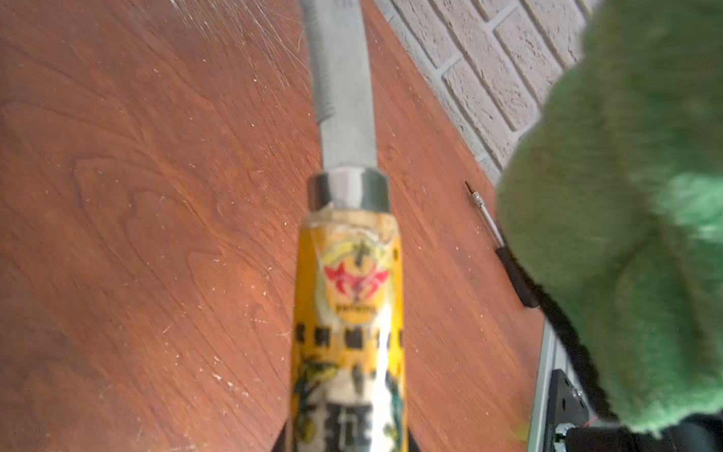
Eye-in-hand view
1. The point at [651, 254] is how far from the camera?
8.7 centimeters
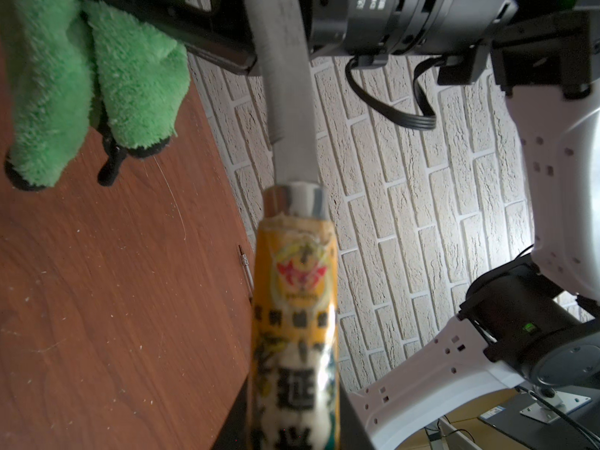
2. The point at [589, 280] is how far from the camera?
21.1 centimeters
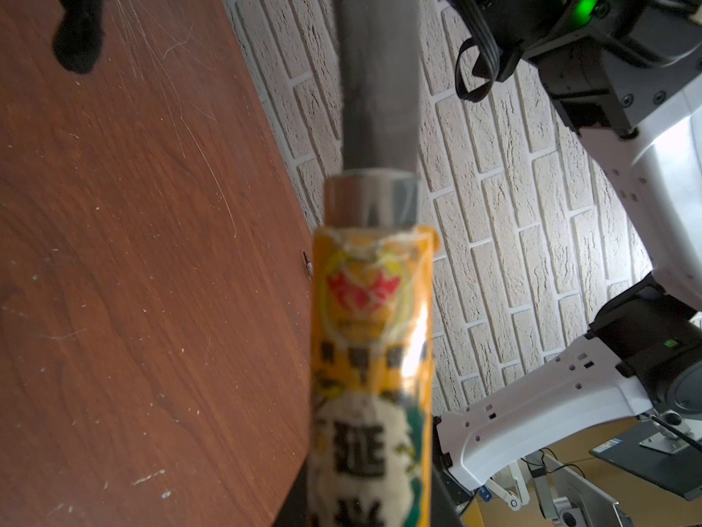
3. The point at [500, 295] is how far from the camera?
57.9 centimeters
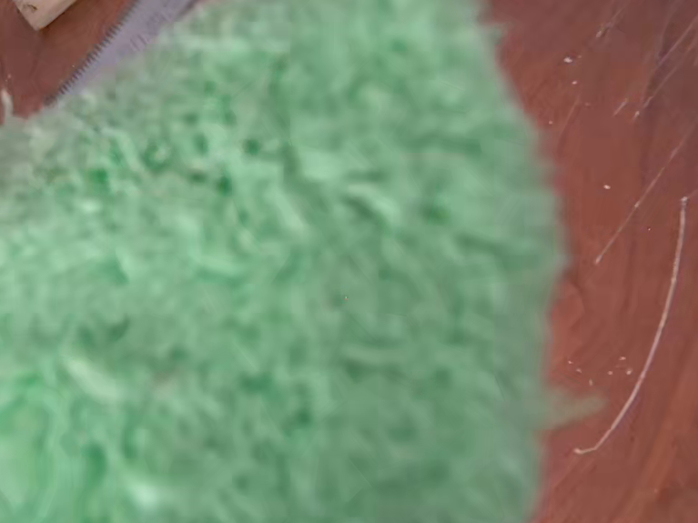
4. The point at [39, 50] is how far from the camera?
26.6 centimeters
